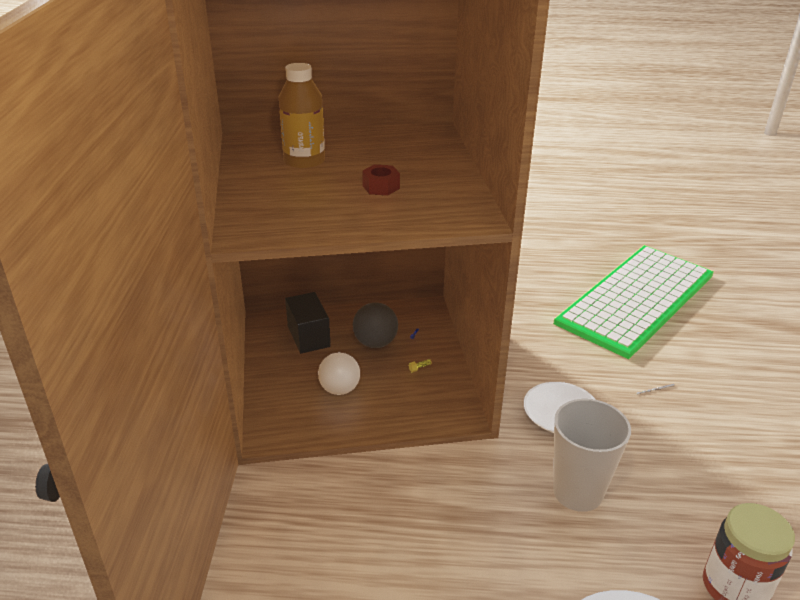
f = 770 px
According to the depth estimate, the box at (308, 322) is 42.9 in from the camera.
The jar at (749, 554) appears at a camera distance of 29.3 in.
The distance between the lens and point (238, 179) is 36.2 in.
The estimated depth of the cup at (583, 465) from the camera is 33.2 in.
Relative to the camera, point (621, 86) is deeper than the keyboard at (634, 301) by 34.3 in.
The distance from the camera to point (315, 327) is 43.3 in.
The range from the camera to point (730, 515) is 30.3 in.
